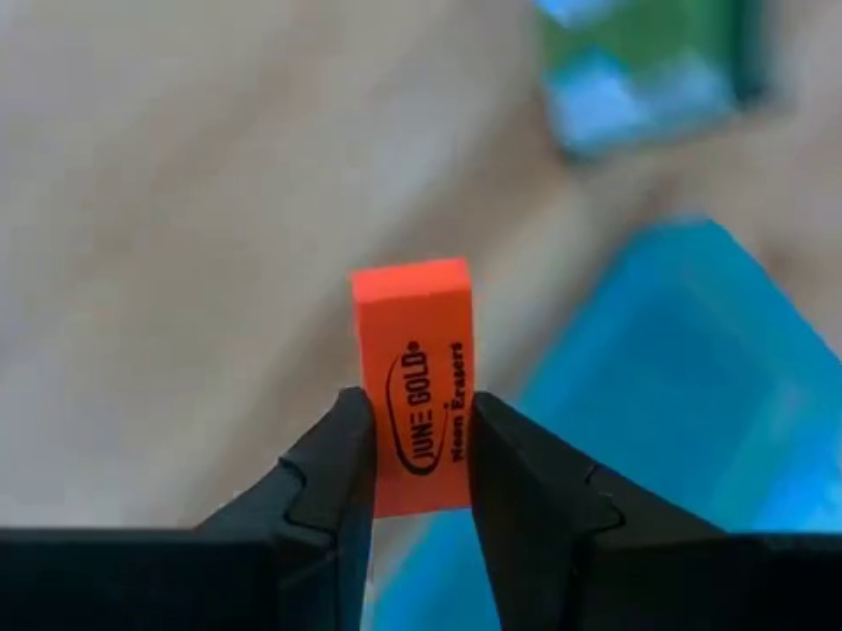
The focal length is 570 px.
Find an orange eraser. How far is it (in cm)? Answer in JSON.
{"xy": [411, 297], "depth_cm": 9.1}
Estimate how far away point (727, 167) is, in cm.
26.2
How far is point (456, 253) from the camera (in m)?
0.226
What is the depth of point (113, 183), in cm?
18.7
